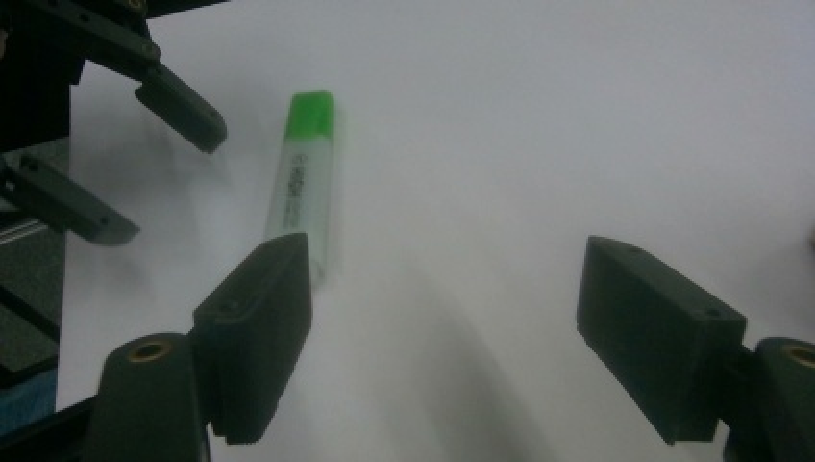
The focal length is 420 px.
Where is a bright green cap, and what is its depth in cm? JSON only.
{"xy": [310, 124], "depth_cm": 21.8}
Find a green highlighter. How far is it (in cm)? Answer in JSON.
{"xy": [300, 199], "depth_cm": 19.3}
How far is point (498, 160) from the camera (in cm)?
20.5
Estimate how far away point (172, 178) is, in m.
0.216
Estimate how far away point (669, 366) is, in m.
0.072
